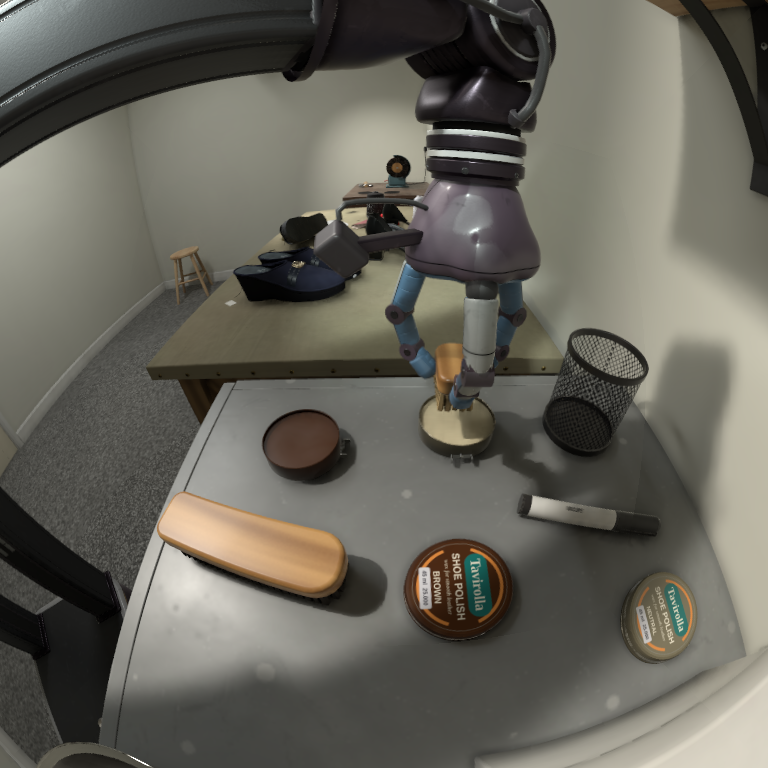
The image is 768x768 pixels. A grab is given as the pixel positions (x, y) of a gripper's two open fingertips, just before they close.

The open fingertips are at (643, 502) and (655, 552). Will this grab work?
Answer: No

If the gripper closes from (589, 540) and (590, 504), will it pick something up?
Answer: Yes

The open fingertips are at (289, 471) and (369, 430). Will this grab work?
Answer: No

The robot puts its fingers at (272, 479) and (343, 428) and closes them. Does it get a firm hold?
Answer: Yes

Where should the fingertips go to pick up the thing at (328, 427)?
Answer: [[261, 460], [350, 432]]

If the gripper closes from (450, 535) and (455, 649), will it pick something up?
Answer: Yes

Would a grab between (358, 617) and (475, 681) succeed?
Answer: No

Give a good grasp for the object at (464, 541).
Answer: [[405, 559], [513, 616]]

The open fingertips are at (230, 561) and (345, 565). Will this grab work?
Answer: No

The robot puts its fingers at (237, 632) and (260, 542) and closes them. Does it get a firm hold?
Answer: No

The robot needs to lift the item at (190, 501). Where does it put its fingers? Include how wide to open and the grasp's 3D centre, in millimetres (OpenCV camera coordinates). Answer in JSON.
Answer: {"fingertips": [[196, 578], [284, 518]], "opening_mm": 88, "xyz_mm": [-110, 126, 216]}

